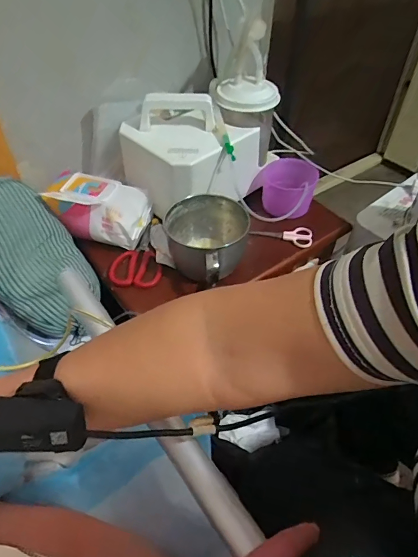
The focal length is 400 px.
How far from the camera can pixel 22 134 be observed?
69.9 centimetres

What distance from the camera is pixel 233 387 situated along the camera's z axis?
0.275 metres

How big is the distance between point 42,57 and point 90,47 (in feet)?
0.261

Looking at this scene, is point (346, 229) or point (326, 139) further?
point (326, 139)

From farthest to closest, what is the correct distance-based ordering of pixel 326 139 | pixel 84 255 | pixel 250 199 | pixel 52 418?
pixel 326 139 > pixel 250 199 > pixel 84 255 > pixel 52 418

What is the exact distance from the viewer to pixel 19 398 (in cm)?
28.6

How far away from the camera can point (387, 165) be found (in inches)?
44.90

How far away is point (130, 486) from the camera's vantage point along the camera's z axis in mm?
478

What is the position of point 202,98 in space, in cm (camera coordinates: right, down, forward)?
(-1.0, -29.2, 64.3)

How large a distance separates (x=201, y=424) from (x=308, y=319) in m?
0.133

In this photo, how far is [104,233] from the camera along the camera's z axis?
0.683 m

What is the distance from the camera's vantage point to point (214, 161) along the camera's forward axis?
665 mm

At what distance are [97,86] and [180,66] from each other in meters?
0.151

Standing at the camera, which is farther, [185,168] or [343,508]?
[185,168]

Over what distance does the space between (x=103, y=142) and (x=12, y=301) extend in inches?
12.99

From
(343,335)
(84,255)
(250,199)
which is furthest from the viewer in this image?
(250,199)

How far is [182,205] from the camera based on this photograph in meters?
0.682

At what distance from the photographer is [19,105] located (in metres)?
0.680

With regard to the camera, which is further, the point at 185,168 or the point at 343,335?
the point at 185,168

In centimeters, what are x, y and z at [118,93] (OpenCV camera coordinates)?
(-16.5, -33.8, 72.5)

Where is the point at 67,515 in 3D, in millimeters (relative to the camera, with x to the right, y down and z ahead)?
(-156, 262, 438)

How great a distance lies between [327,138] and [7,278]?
1.045 metres

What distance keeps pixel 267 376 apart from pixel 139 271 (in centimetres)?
46.2
